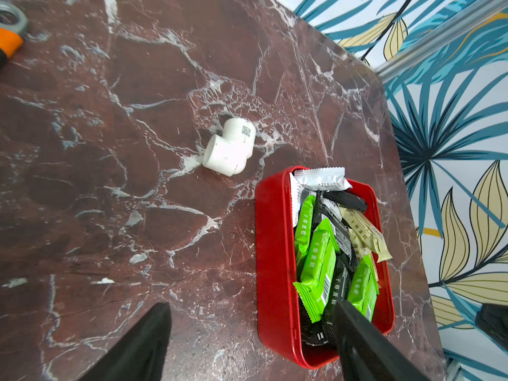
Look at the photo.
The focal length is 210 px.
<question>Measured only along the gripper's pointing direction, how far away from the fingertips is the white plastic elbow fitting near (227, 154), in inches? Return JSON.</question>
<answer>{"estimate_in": 5.8}</answer>
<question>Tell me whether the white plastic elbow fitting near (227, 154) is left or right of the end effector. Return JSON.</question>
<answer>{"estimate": "left"}</answer>
